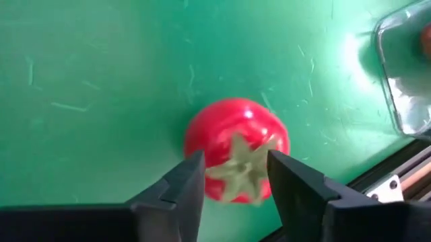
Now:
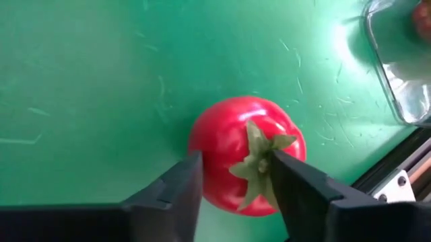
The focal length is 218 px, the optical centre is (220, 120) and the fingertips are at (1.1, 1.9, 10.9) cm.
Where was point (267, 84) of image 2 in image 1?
[282, 83]
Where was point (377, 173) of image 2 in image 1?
[371, 176]
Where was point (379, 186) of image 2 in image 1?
[372, 187]
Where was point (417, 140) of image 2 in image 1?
[413, 150]
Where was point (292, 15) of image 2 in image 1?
[311, 24]
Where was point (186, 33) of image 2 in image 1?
[218, 32]
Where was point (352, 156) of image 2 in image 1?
[351, 158]
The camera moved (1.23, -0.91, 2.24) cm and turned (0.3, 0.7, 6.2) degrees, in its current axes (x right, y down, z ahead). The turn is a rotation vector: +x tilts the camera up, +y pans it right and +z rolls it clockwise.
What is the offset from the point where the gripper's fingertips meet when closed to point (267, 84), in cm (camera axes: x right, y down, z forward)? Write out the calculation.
In image 1: (282, 83)
Lens distortion: small
Without the rotation = (282, 83) rotated by (-0.3, -0.7, -6.2) degrees = (275, 78)
Parallax in x = 275 − 267 = 8 px, too small to triangulate
Estimated depth ≈ 17.9 cm
Right of the camera = (x − centre x) × depth ÷ focal length = (267 − 220) × 17.9 ÷ 218 = 3.9 cm
Down from the camera = (y − centre y) × depth ÷ focal length = (84 − 120) × 17.9 ÷ 218 = -3.0 cm
From the fingertips = (right, down, depth) − fingertips = (3.9, -3.0, 17.9) − (1.1, 1.9, 10.9) = (2.8, -4.9, 7.0) cm
Between the fingers? no
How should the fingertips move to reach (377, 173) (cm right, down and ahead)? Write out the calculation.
In image 1: (371, 176)
Lens distortion: small
Without the rotation = (371, 176) rotated by (-0.3, -0.7, -6.2) degrees = (372, 160)
Parallax in y = 160 − 173 = -13 px
Pixels from centre = 160 − 120 = 40 px
Depth = (focal length × move down − pixels from centre × move ahead) ÷ parallax = (218 × (-0.91) − 40 × 2.24) ÷ (-13) = (-198.38 − 89.6) ÷ (-13) = -287.98 ÷ (-13) = 22.2 cm
Right of the camera ≈ 16.2 cm
Down from the camera ≈ 5.5 cm
From the fingertips = (right, down, depth) − fingertips = (16.2, 5.5, 22.2) − (1.1, 1.9, 10.9) = (15.1, 3.6, 11.3) cm
Between the fingers? no
